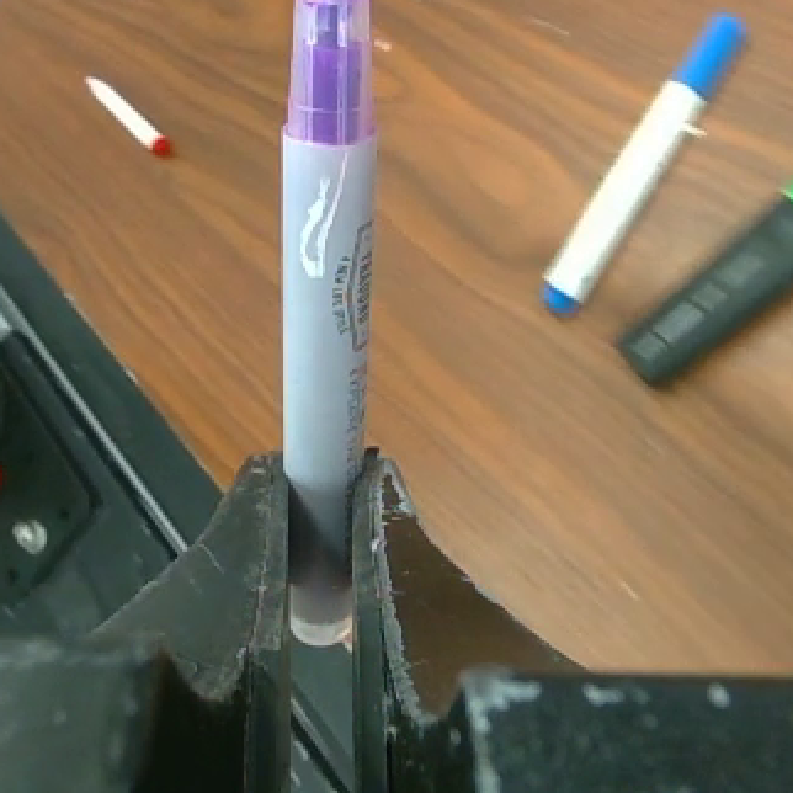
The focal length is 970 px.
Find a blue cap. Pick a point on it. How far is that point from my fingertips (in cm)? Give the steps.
Where the fingertips would meet: pixel (322, 479), depth ≈ 14.9 cm
Blue cap: pixel (710, 62), depth ≈ 34.6 cm
Ahead = object depth − fingertip depth = 34.6 − 14.9 = 19.7 cm
Right of the fingertips ≈ 13.7 cm
Down from the fingertips ≈ -12.6 cm
Straight-line distance = √(ahead² + right² + down²) = √(19.7² + 13.7² + (-12.6)²) = 27.1 cm
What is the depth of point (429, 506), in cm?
36.3
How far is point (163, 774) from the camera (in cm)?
4.3
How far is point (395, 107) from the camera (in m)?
0.428
